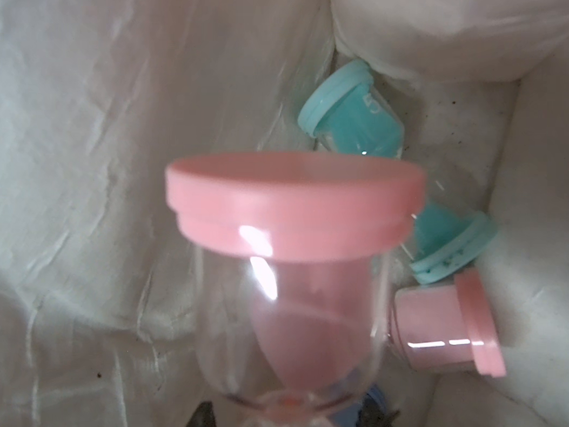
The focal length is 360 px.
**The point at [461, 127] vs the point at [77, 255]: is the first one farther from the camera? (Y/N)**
Y.

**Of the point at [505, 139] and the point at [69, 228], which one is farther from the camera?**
The point at [505, 139].

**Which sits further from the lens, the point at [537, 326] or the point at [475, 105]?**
The point at [475, 105].

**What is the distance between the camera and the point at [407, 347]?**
Around 16.7 centimeters.

